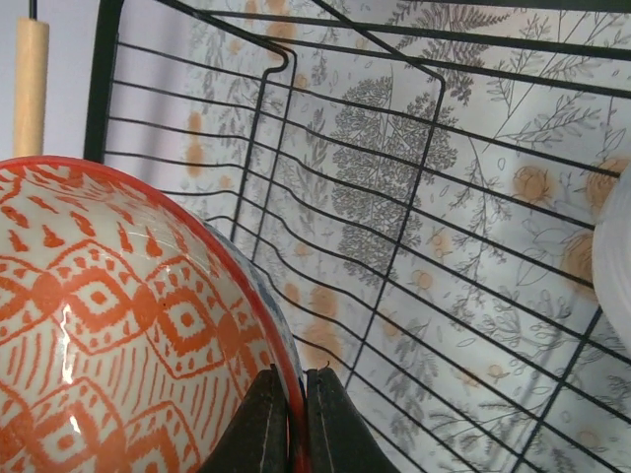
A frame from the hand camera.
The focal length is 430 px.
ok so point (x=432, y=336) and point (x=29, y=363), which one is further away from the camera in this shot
Point (x=432, y=336)

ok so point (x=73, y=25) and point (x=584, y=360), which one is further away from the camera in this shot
Point (x=73, y=25)

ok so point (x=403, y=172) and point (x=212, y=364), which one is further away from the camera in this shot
Point (x=403, y=172)

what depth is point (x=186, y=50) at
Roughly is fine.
484 millimeters

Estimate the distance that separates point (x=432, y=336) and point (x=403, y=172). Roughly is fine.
116 millimeters

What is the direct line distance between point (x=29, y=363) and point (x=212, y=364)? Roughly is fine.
57 millimeters

